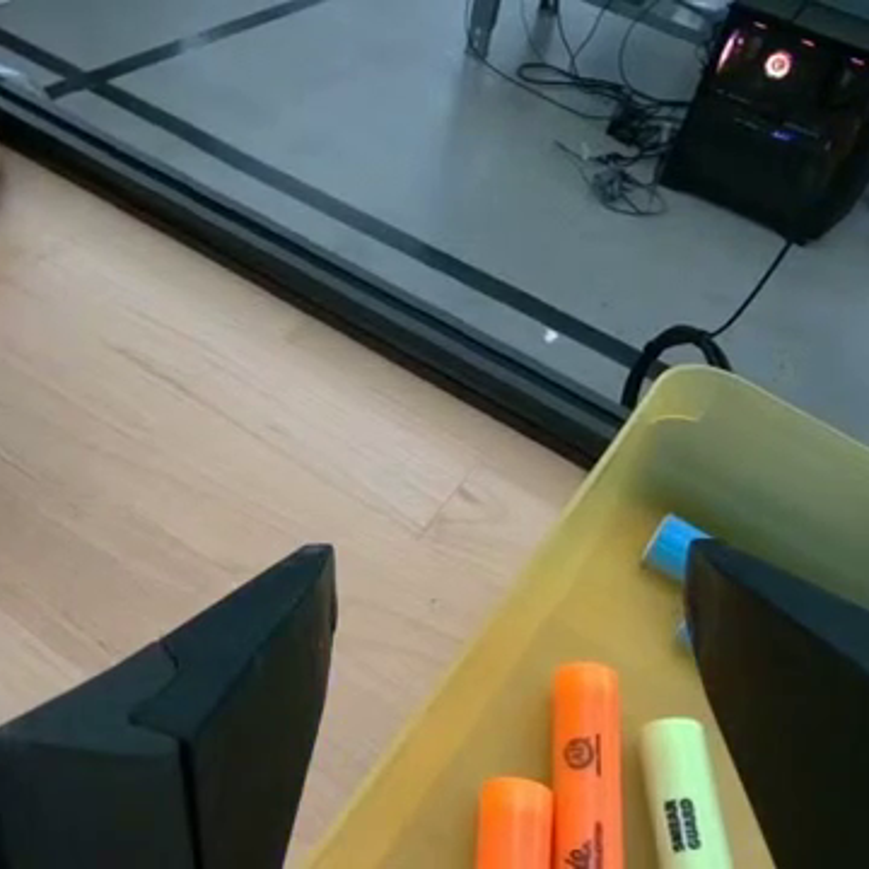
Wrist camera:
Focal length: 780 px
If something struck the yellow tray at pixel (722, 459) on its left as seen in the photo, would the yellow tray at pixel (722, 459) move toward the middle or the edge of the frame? the edge
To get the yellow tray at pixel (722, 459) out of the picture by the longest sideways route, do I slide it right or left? left
